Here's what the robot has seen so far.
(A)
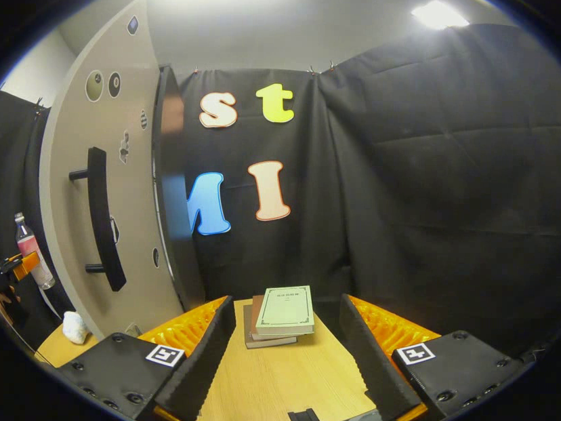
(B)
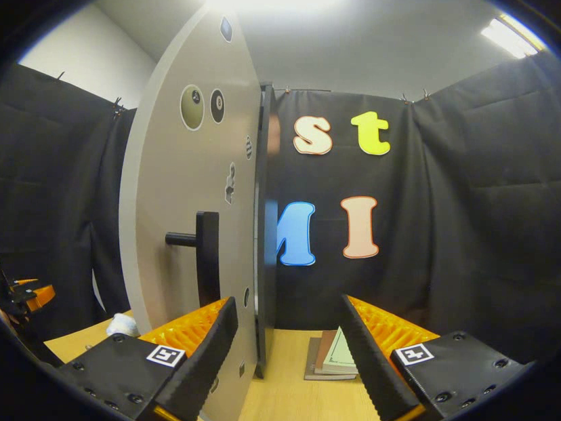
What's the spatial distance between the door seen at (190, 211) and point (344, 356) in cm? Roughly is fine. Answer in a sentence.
The straight-line distance between the door seen at (190, 211) and point (344, 356) is 63 cm.
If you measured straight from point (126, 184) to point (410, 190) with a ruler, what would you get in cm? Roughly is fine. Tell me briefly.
distance from point (126, 184) to point (410, 190) is roughly 97 cm
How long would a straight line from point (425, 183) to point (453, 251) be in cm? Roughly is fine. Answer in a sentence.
Measured point to point, point (425, 183) and point (453, 251) are 37 cm apart.
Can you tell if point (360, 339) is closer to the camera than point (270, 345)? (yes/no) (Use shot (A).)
yes
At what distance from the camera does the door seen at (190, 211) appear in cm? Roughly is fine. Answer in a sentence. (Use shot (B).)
In camera coordinates, the door seen at (190, 211) has a depth of 17 cm.
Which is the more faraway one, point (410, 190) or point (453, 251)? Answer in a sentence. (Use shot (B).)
From the camera's viewpoint, the farther of point (410, 190) and point (453, 251) is point (410, 190).
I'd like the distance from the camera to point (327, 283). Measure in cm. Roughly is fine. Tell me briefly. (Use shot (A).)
The camera depth at point (327, 283) is 97 cm.
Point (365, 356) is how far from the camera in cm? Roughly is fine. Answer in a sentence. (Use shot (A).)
The estimated depth of point (365, 356) from the camera is 8 cm.
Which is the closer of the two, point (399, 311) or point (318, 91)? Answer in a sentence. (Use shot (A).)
Between point (399, 311) and point (318, 91), the one that comes first in depth is point (399, 311).
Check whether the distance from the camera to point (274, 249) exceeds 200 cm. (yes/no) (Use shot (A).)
no
